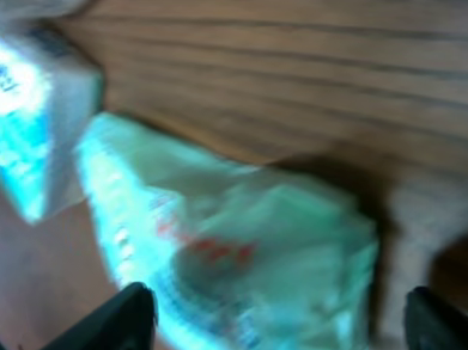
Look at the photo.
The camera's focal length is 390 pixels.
measured fingertip distance to the teal pack seen at <245, 241> (centimeters): 1.9
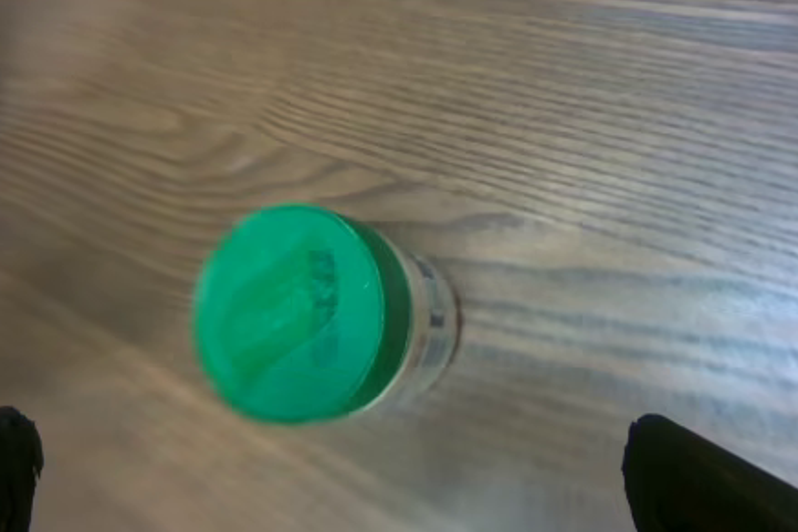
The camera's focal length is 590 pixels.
measured fingertip distance to the green cap (centimeters): 8.2
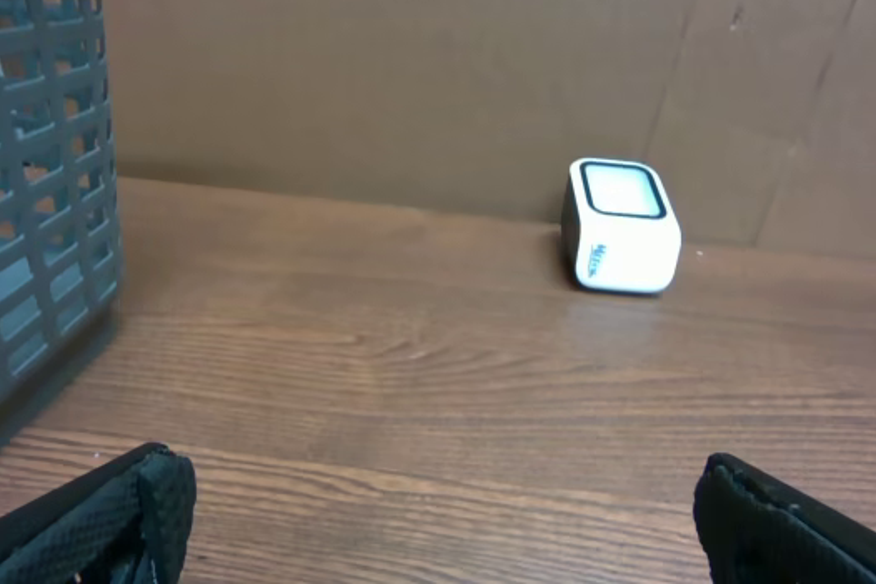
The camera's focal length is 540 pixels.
measured fingertip distance to the grey plastic lattice basket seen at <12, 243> (centimeters): 26.8
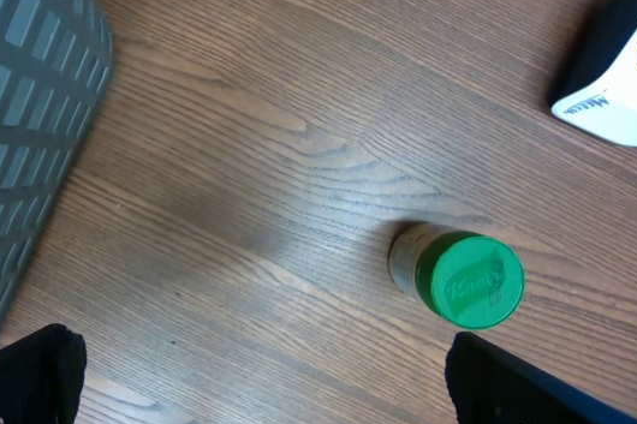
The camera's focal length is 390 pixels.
measured fingertip distance to the jar (centimeters): 21.3
